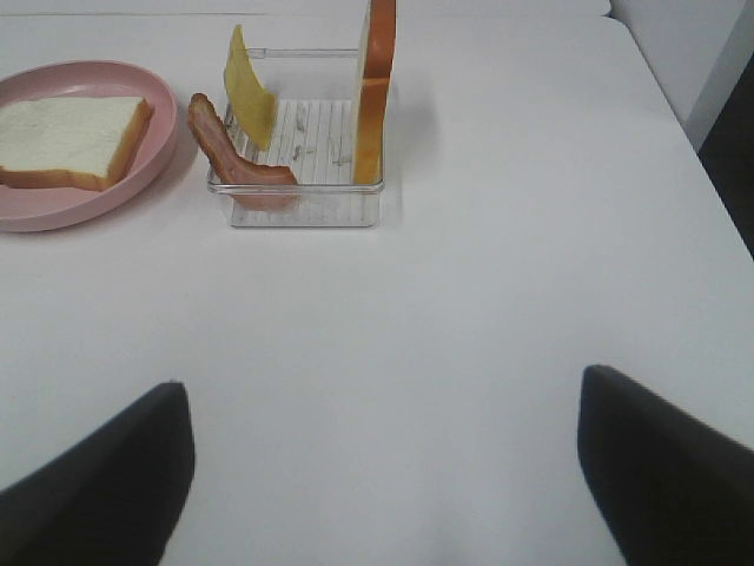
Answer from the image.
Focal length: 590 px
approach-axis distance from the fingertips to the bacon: 0.349 metres.
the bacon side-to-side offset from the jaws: Left: 0.105 metres.
